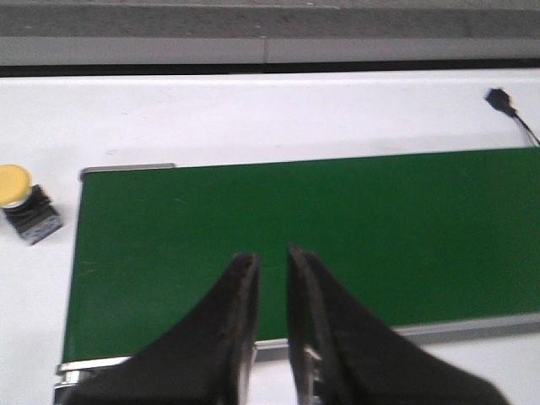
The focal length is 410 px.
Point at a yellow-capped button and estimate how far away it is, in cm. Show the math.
Pixel: (13, 176)
Endpoints: (15, 164), (15, 202)
Span in the image = 202 − 164 = 38 px
Actual span ≈ 3.2 cm
Distance from the camera = focal length × actual span / span in the image = 410 × 3.2 / 38 = 34.5 cm
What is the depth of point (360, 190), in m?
0.358
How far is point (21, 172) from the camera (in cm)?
33.6
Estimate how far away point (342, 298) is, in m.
0.089
